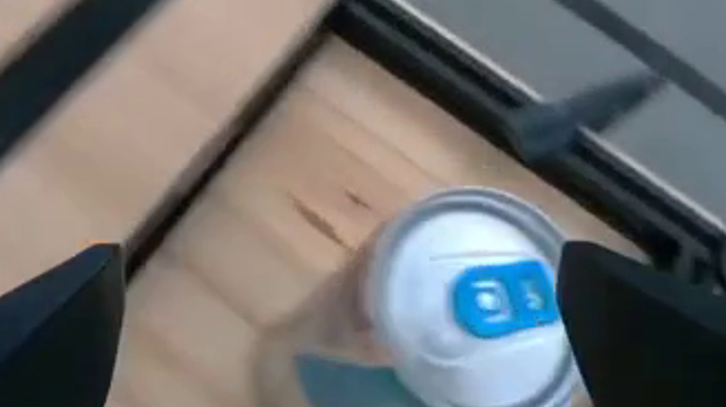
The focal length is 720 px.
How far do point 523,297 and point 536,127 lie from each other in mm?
182

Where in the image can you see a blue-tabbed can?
[476,308]

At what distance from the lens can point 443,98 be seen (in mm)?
339

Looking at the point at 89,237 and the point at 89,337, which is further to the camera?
the point at 89,237

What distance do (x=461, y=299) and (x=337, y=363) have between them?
0.04 metres

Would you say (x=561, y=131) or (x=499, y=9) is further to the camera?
(x=499, y=9)

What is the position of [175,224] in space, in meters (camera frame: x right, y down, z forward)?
(-0.075, 0.008, 0.283)

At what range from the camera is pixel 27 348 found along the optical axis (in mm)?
73

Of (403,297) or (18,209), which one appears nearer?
(403,297)

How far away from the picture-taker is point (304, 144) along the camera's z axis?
0.31 metres

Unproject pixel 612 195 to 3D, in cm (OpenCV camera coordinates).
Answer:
(11.3, -0.4, 34.5)

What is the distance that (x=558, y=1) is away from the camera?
1605 mm

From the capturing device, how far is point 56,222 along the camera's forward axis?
0.749ft

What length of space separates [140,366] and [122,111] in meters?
0.09

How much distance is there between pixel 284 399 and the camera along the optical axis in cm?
24.0

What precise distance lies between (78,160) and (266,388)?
0.10 meters

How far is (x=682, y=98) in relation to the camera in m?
1.61

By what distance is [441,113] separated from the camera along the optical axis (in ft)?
1.12
